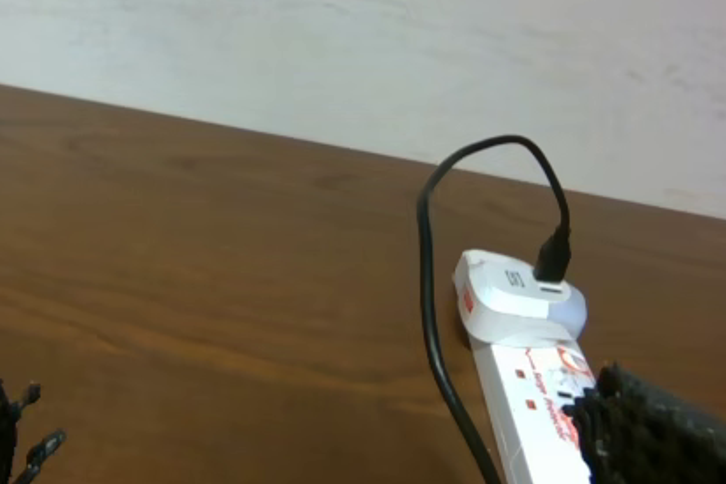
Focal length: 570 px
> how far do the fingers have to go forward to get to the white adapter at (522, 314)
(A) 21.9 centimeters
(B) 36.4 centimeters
A
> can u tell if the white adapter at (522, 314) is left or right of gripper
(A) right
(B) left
A
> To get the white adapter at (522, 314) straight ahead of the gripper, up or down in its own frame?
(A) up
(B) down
B
